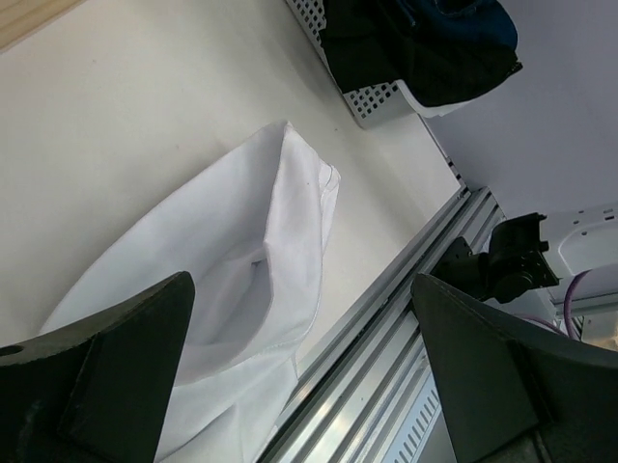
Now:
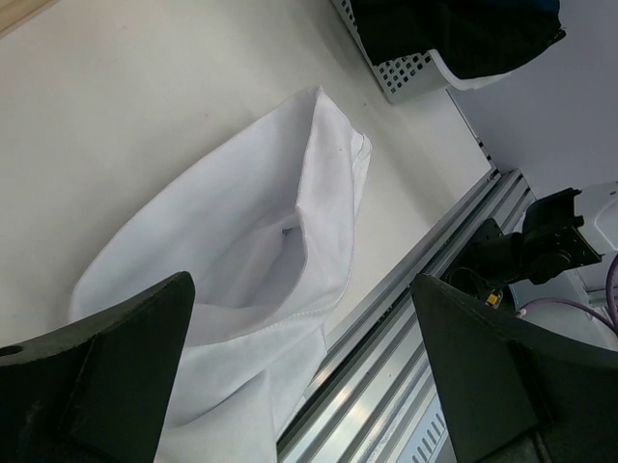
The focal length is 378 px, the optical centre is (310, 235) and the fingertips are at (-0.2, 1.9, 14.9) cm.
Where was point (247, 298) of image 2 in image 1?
[217, 334]
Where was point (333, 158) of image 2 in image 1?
[301, 192]
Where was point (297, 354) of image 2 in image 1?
[268, 385]
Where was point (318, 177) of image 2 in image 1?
[286, 212]
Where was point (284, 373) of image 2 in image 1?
[255, 405]
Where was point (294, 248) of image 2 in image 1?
[264, 281]
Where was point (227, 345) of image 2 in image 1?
[195, 384]
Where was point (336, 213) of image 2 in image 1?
[304, 246]
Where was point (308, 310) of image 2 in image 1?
[277, 343]
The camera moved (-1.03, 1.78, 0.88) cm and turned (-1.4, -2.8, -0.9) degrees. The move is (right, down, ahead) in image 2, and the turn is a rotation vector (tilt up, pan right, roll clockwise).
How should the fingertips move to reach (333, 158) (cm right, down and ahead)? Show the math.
Match in image 1: (301, 192)
Lens distortion: small
Without the rotation = (301, 192) rotated by (1.4, 2.8, 0.9) degrees = (320, 183)
Disparity in y = 183 − 158 = 25 px
Pixels from centre = 183 − 235 = -52 px
Depth = (focal length × move down − pixels from centre × move ahead) ÷ disparity = (378 × 1.78 − (-52) × 0.88) ÷ 25 = (672.84 − (-45.76)) ÷ 25 = 718.6 ÷ 25 = 28.7 cm
Right of the camera = (x − centre x) × depth ÷ focal length = (333 − 310) × 28.7 ÷ 378 = 1.7 cm
Down from the camera = (y − centre y) × depth ÷ focal length = (158 − 235) × 28.7 ÷ 378 = -5.8 cm
Offset = (right, down, depth) − fingertips = (1.7, -5.8, 28.7) − (-0.2, 1.9, 14.9) = (1.9, -7.7, 13.8) cm
If I closed now, would that point be between the fingertips? no
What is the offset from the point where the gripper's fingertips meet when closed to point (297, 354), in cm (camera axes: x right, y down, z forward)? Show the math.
Match in image 1: (268, 385)
Lens distortion: small
Without the rotation = (268, 385) rotated by (1.4, 2.8, 0.9) degrees = (285, 373)
Disparity in y = 373 − 354 = 19 px
Pixels from centre = 373 − 235 = 138 px
Depth = (focal length × move down − pixels from centre × move ahead) ÷ disparity = (378 × 1.78 − 138 × 0.88) ÷ 19 = (672.84 − 121.44) ÷ 19 = 551.4 ÷ 19 = 29.0 cm
Right of the camera = (x − centre x) × depth ÷ focal length = (297 − 310) × 29.0 ÷ 378 = -1.0 cm
Down from the camera = (y − centre y) × depth ÷ focal length = (354 − 235) × 29.0 ÷ 378 = 9.1 cm
Offset = (right, down, depth) − fingertips = (-1.0, 9.1, 29.0) − (-0.2, 1.9, 14.9) = (-0.8, 7.2, 14.1) cm
If I closed now, would that point be between the fingertips? no
